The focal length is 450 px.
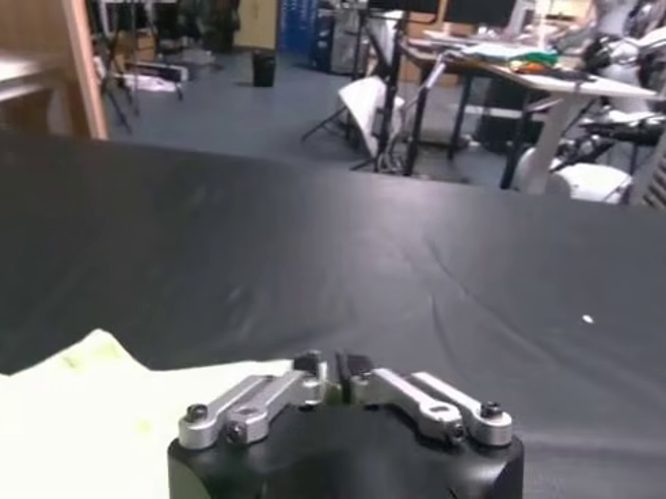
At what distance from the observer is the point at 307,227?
1.276 ft

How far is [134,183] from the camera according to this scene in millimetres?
432

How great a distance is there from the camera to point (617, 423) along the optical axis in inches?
9.38

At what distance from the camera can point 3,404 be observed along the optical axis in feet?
0.636

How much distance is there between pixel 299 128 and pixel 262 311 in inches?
137.58

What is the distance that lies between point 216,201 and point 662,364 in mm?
360

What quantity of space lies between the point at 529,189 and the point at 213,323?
1508 millimetres

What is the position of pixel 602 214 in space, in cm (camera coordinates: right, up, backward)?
(27.8, 3.6, -47.5)

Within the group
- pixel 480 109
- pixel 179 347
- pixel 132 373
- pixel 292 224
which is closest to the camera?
pixel 132 373

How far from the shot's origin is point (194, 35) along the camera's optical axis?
5757 millimetres

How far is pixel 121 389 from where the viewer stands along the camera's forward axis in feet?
0.690

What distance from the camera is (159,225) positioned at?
36.6 centimetres

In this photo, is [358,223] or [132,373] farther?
[358,223]

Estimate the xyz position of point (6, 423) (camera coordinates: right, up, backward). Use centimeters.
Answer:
(-14.5, -7.7, -18.7)

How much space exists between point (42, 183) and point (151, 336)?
259mm

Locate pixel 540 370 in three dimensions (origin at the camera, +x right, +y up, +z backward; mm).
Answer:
(122, -71, -267)

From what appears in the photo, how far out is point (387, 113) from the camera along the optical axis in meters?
2.208

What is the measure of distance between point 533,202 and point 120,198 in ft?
1.373

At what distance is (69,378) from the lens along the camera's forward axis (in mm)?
211

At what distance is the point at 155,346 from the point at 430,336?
16.6cm

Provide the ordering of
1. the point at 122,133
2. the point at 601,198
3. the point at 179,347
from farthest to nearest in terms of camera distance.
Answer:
the point at 122,133, the point at 601,198, the point at 179,347

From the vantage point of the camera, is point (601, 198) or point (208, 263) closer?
point (208, 263)

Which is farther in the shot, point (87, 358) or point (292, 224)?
point (292, 224)
